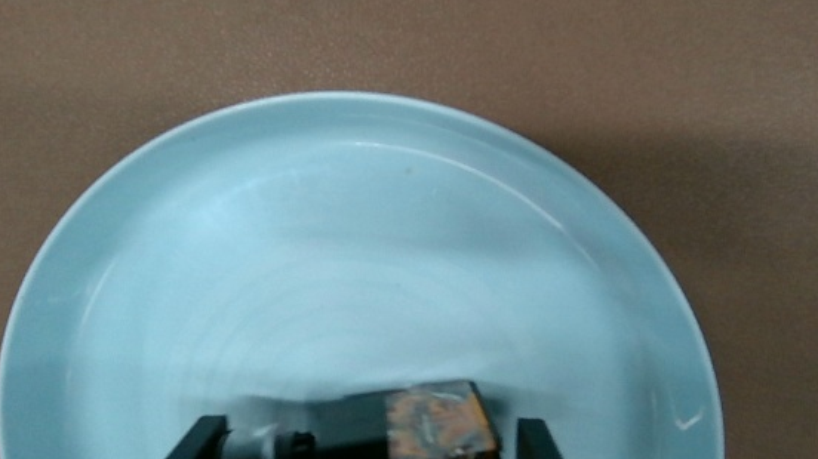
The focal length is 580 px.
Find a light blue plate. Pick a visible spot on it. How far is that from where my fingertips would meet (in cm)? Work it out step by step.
Where the fingertips would meet: pixel (371, 457), depth ≈ 16.4 cm
Light blue plate: pixel (308, 245), depth ≈ 14.9 cm
Ahead = object depth − fingertip depth = 14.9 − 16.4 = -1.5 cm
Right of the fingertips ≈ -1.5 cm
Down from the fingertips ≈ -6.1 cm
Straight-line distance = √(ahead² + right² + down²) = √((-1.5)² + (-1.5)² + (-6.1)²) = 6.5 cm
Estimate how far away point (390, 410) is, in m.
0.145
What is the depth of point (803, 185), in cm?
14.3
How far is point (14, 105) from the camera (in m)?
0.155
